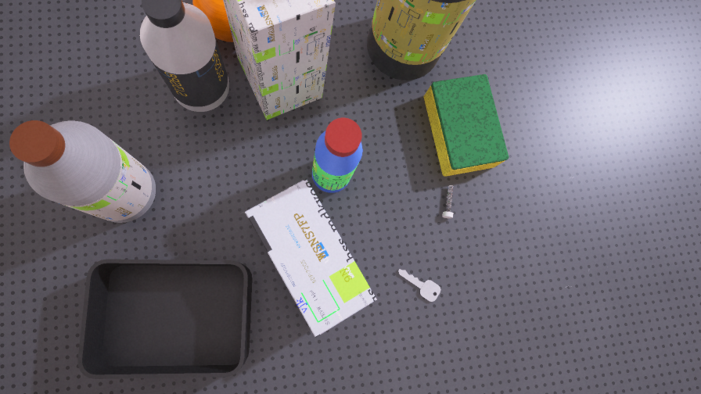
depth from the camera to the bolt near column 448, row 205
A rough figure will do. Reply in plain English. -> It's 0.53 meters away.
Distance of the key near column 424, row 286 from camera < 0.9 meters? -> yes
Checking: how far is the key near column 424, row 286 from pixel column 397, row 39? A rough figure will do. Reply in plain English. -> Somewhere around 0.26 meters.
